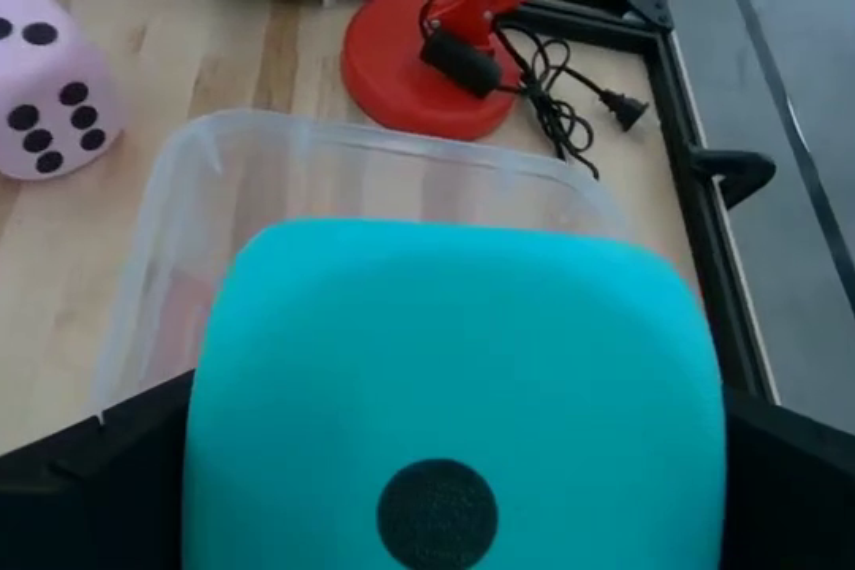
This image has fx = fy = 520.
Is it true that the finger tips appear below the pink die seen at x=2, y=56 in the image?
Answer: yes
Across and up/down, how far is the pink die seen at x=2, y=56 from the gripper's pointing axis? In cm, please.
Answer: left: 21.3, up: 7.4
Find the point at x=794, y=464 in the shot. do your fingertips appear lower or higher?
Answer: higher
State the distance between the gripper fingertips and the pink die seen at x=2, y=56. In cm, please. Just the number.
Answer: 29.9
